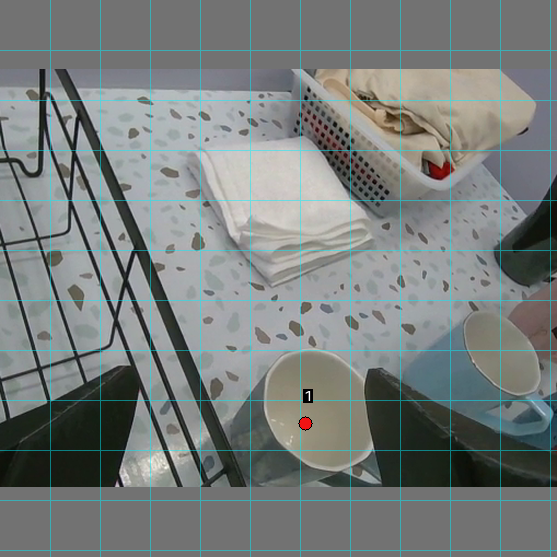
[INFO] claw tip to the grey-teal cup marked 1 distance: 182 mm
